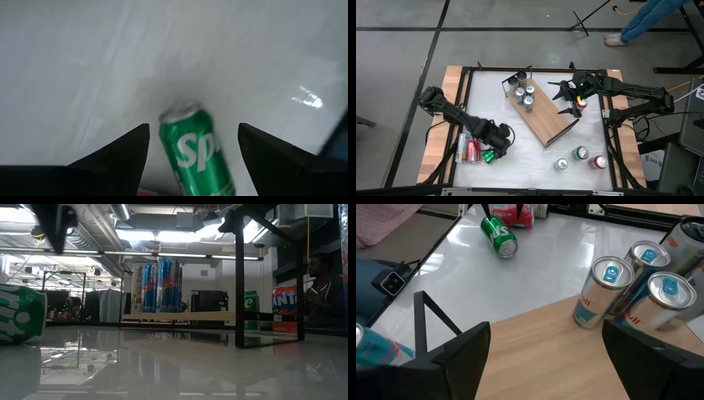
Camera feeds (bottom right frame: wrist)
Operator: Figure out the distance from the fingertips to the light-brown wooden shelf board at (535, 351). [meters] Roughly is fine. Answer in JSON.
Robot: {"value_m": 0.21}
